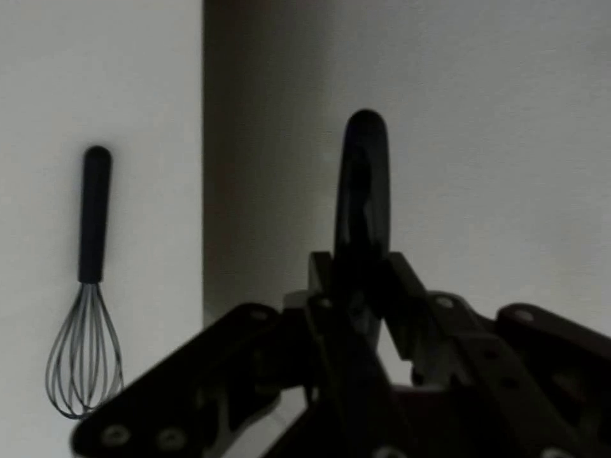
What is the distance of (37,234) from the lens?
0.401 m

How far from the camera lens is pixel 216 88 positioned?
0.825m

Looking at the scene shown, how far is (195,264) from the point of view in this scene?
1.680 feet

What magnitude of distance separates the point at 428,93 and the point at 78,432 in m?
0.497

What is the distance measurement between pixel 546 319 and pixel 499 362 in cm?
3.4

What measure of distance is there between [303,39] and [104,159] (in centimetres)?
35.9

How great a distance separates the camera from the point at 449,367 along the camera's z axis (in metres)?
0.106

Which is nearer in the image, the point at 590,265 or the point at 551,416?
the point at 551,416

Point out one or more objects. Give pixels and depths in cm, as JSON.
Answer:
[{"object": "whisk", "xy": [92, 254], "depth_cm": 42.2}]

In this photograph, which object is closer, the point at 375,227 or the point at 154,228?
the point at 375,227

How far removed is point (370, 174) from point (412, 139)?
0.396m

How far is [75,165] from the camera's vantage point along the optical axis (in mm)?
405

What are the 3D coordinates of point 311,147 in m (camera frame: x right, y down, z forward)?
(0.008, -0.115, 0.655)

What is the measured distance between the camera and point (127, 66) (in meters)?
0.410

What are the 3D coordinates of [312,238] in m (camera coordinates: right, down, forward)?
(0.010, 0.014, 0.668)

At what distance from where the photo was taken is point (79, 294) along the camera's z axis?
0.437 m

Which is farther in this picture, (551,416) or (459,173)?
(459,173)

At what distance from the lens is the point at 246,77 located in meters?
0.753
